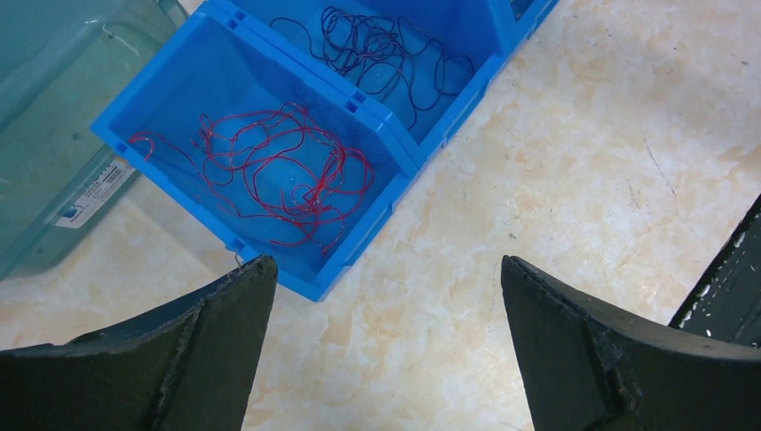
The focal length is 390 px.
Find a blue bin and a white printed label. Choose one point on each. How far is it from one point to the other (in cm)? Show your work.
Blue bin: at (217, 74), depth ≈ 38.6 cm
White printed label: at (112, 179), depth ≈ 38.7 cm
Difference in the image plane ≈ 15.0 cm
Depth difference = 38.7 - 38.6 = 0.1 cm
Distance = √(difference in the image plane² + depth difference²) = √(15.0² + 0.1²) = 15.0 cm
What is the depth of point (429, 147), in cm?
36.1
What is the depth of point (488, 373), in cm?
37.2
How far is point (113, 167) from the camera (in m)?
0.38
